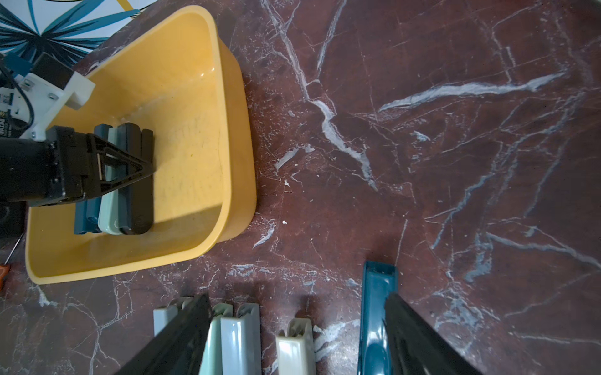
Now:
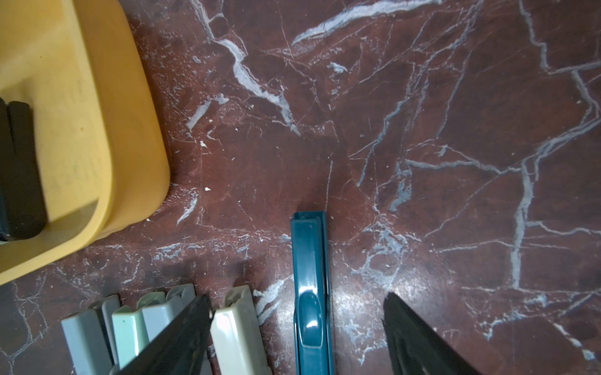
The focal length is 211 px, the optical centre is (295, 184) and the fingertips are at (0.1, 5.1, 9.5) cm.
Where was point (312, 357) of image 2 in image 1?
out of view
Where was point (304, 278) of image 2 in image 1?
[375, 329]
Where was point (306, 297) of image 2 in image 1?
[376, 349]
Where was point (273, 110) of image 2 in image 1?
[354, 164]
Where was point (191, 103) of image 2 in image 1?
[281, 148]
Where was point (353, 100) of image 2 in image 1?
[434, 167]
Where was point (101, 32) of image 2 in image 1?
[232, 93]
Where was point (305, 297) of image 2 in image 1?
[374, 349]
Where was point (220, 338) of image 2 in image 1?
[285, 366]
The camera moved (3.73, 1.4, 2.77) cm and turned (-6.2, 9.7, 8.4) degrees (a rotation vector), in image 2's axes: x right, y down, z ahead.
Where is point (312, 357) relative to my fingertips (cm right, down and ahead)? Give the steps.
In image 1: out of view, so can't triangulate
Depth ≈ 14.8 cm
Right of the camera ≈ 1.2 cm
Down from the camera ≈ 11.3 cm
Offset = (right, down, depth) − fingertips = (1.2, 11.3, 14.8) − (0.1, 5.1, 9.5) = (1.1, 6.2, 5.3) cm
Between the fingers? no
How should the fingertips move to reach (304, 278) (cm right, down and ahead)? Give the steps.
In image 1: (375, 329)
Lens distortion: small
With the camera's turn undone = (375, 329) rotated by (6.2, -9.7, -8.4) degrees = (349, 282)
Disparity in x = 349 − 304 = 45 px
Pixels from centre = 349 − 295 = 54 px
Depth = (focal length × move right − pixels from centre × move ahead) ÷ disparity = (211 × 3.73 − 54 × 2.77) ÷ 45 = (787.03 − 149.58) ÷ 45 = 637.45 ÷ 45 = 14.2 cm
Right of the camera ≈ 0.6 cm
Down from the camera ≈ 5.9 cm
Offset = (right, down, depth) − fingertips = (0.6, 5.9, 14.2) − (0.1, 5.1, 9.5) = (0.5, 0.8, 4.7) cm
Between the fingers? no
